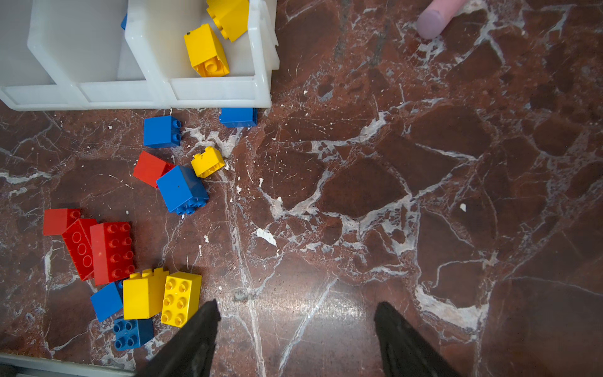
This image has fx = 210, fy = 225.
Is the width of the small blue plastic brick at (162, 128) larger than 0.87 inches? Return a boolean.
True
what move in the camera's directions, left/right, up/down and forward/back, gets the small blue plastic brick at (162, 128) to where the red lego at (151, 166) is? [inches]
0.5 to the left, 1.7 down, 0.0 back
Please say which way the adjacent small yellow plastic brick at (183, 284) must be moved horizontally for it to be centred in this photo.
right
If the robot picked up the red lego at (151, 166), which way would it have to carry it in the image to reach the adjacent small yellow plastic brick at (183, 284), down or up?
down
